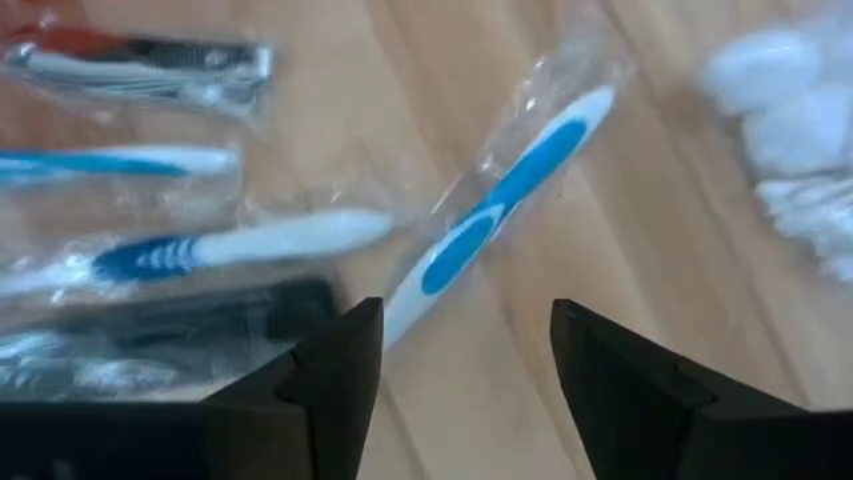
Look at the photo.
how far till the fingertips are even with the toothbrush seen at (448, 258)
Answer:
Estimated 1.1 inches.
